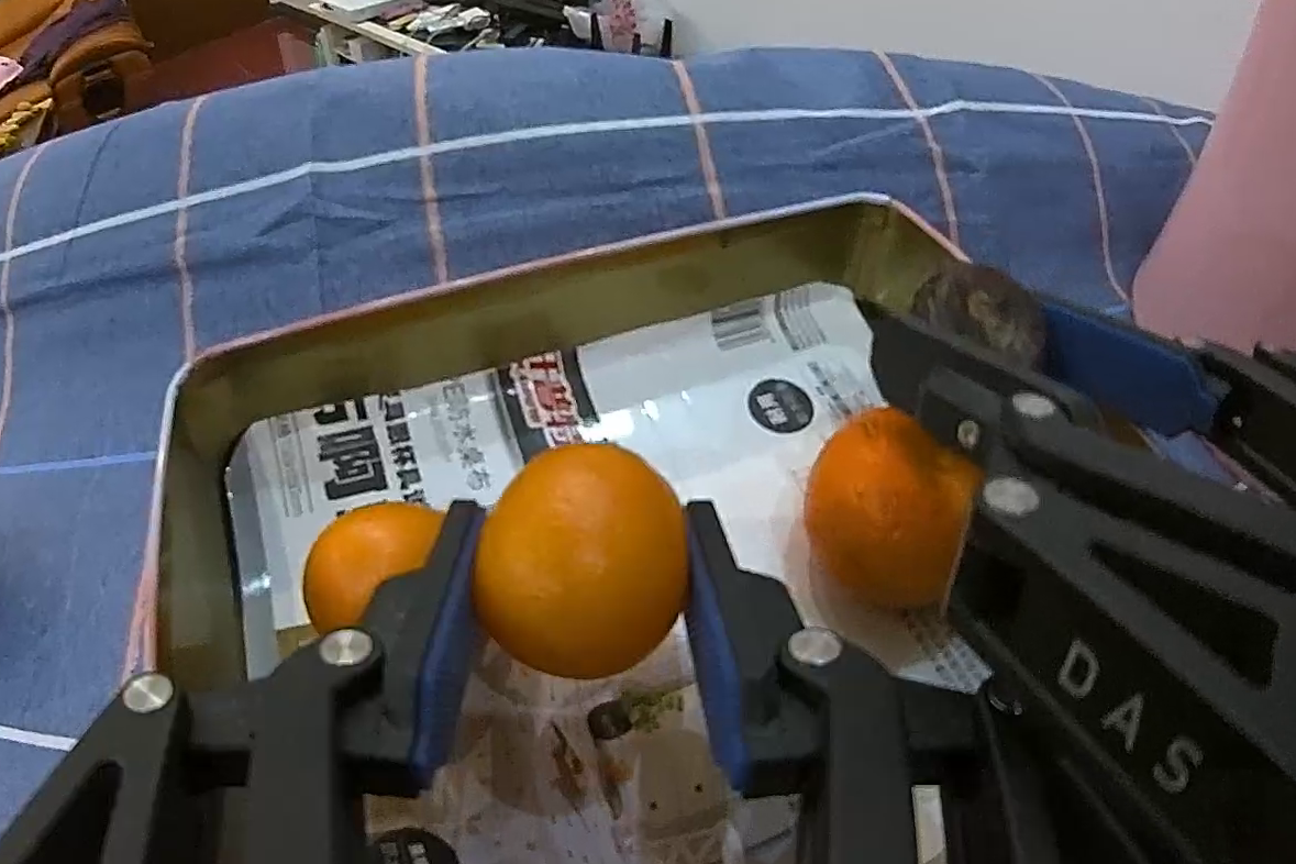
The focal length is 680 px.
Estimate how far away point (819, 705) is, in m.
0.069
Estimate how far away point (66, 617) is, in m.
0.133
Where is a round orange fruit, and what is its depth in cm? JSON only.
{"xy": [584, 574], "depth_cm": 9.3}
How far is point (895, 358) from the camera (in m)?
0.122
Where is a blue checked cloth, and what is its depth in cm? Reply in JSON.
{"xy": [9, 331], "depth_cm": 19.1}
